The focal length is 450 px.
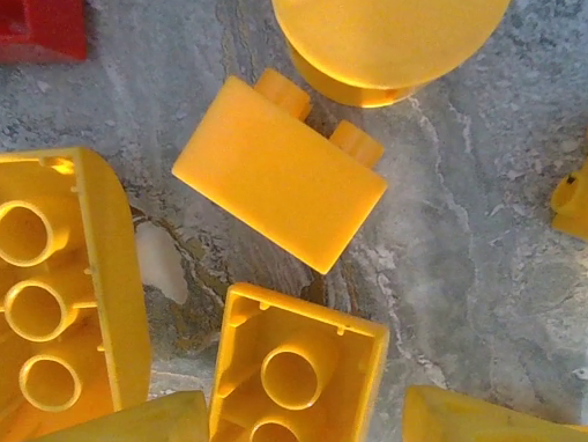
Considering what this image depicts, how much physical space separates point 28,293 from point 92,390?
2.5 cm

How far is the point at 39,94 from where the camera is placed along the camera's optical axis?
10.7cm

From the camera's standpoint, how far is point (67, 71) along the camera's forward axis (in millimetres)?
106

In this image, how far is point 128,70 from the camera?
105mm

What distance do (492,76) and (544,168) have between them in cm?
2.4

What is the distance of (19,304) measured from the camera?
0.305 feet

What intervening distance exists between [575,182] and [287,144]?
0.212 ft

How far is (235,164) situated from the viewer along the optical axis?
0.075m

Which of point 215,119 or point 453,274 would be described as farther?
point 453,274

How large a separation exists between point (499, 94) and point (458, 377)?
0.225 ft

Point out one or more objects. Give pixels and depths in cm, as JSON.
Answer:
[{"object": "long brick", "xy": [41, 297], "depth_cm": 9.5}, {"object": "upturned yellow brick", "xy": [295, 384], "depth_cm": 9.4}]

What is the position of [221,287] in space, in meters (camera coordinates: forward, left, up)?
(0.111, 0.018, -0.016)

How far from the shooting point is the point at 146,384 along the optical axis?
0.104 meters

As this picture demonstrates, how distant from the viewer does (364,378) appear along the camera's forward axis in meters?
0.095

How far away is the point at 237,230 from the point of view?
0.357 ft

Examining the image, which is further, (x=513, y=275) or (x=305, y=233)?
(x=513, y=275)

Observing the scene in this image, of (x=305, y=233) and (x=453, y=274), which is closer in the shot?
(x=305, y=233)

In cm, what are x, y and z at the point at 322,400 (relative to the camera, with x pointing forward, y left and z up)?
(9.9, -0.6, -4.0)
